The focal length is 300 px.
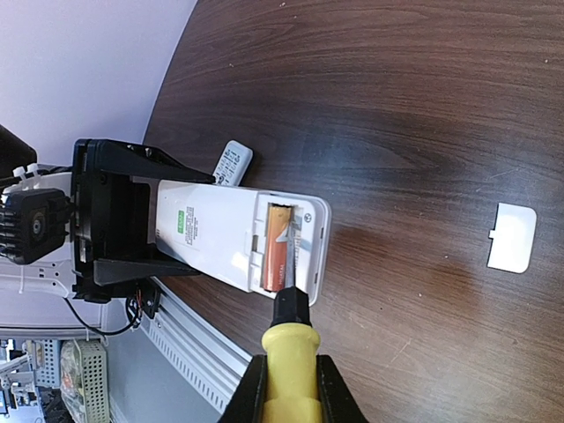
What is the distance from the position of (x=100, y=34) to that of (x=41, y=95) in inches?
7.99

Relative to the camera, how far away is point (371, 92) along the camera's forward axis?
30.7cm

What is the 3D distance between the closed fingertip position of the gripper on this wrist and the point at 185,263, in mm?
121

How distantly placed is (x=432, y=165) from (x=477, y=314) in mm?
143

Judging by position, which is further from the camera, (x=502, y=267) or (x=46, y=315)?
(x=46, y=315)

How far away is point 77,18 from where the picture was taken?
0.48 meters

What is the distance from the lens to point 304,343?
0.272ft

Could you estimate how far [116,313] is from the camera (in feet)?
2.07

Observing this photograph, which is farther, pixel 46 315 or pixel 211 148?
pixel 46 315

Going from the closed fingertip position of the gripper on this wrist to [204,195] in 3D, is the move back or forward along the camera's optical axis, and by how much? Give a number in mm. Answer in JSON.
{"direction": "forward", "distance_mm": 82}

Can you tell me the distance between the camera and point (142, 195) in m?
0.21

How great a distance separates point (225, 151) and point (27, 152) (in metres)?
0.27

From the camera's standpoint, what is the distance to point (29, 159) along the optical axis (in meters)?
0.18

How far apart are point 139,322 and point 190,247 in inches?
19.21

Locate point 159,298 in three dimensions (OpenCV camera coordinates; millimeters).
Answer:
(-236, 164, 505)

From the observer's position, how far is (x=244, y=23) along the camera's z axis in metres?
0.48

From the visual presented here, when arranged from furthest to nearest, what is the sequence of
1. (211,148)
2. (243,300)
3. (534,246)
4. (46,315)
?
1. (46,315)
2. (211,148)
3. (243,300)
4. (534,246)

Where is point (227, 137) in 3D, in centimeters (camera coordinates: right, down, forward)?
(-9.0, -11.0, 44.6)

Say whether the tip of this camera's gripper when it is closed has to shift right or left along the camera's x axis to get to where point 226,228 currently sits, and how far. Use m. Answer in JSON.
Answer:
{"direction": "left", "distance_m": 0.035}

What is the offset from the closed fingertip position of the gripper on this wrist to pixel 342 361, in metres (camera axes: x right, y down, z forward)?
(0.057, 0.104, 0.189)

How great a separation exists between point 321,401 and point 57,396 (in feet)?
13.75

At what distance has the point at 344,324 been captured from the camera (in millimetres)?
288

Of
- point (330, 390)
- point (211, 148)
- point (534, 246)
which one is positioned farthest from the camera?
point (211, 148)

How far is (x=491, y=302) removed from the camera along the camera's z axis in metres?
0.21

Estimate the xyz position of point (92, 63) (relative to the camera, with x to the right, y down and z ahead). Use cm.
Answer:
(-46.1, -34.9, 55.0)

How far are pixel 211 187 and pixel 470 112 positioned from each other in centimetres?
24.2
